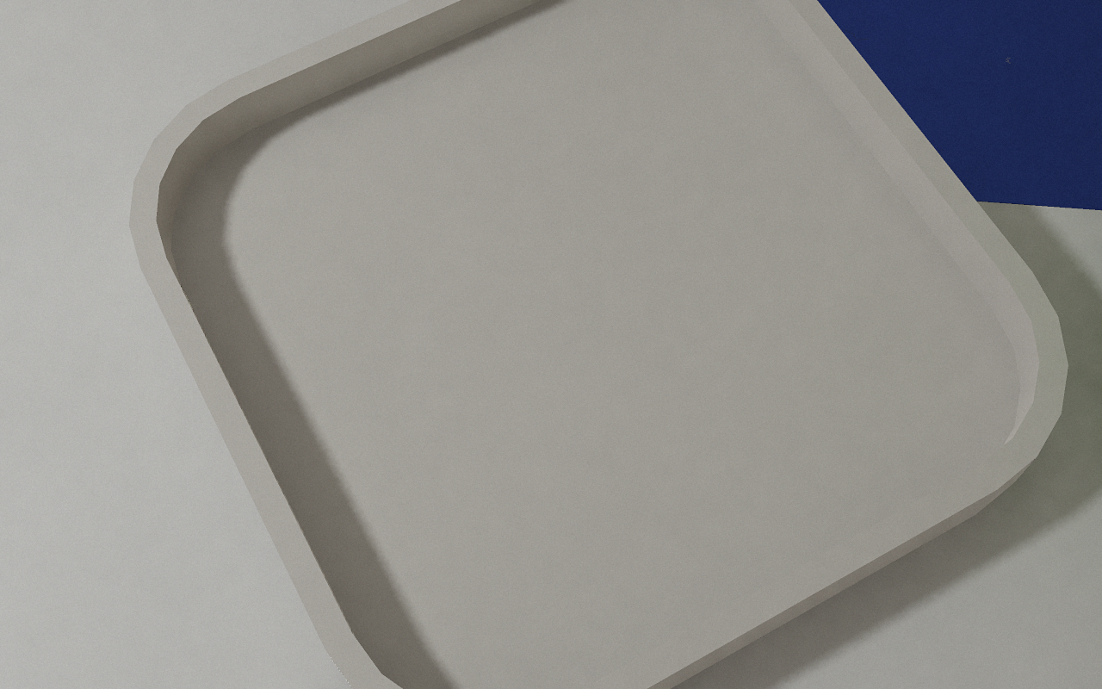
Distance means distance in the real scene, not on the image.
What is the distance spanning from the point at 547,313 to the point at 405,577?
6.8cm

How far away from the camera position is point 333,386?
0.310 m

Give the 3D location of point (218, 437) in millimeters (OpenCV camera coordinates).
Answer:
(-74, 20, 309)

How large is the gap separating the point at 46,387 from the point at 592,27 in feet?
0.517

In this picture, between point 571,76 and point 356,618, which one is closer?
point 356,618

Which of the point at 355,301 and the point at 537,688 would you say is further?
the point at 355,301

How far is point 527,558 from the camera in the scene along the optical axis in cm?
29.3

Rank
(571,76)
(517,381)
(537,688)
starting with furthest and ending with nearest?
(571,76) > (517,381) > (537,688)

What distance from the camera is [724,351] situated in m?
0.313

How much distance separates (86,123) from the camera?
34.4 centimetres

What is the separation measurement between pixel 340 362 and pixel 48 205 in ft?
0.279

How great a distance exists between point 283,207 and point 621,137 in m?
0.082

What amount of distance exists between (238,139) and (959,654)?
20.3 cm

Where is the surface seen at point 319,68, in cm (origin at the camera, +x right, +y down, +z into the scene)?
(-5.5, -6.6, 33.3)

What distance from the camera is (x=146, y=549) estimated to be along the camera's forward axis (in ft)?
0.977

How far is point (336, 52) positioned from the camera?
1.089ft

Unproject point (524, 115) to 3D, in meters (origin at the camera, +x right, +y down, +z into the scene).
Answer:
(-0.006, -0.056, 0.340)

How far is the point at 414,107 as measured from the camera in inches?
13.43

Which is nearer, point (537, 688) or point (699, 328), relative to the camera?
point (537, 688)

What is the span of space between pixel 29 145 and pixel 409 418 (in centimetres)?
12.2

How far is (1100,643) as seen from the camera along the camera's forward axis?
0.288 meters

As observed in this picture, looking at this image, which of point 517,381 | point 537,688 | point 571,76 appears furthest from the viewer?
point 571,76

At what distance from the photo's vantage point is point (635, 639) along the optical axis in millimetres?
286
